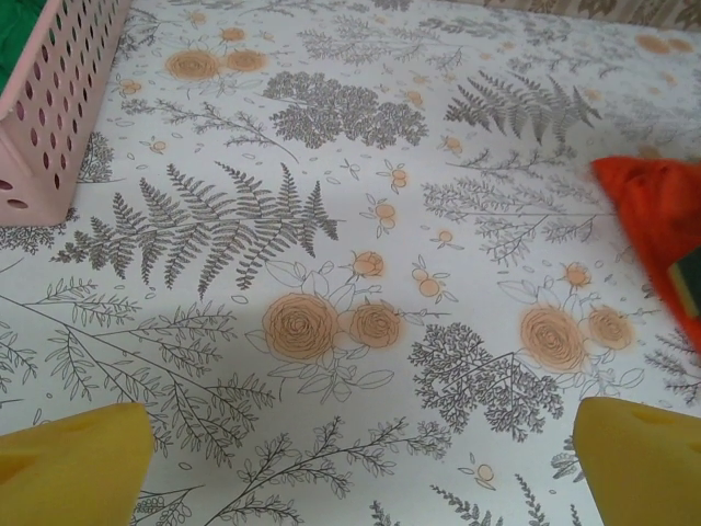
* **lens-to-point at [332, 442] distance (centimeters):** 20.0
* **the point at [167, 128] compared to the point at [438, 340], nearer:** point at [438, 340]
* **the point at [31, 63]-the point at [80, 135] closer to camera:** point at [31, 63]
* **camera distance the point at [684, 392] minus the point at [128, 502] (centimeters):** 15.6
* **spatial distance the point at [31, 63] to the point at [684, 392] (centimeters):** 37.9
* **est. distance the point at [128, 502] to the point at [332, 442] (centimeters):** 12.3
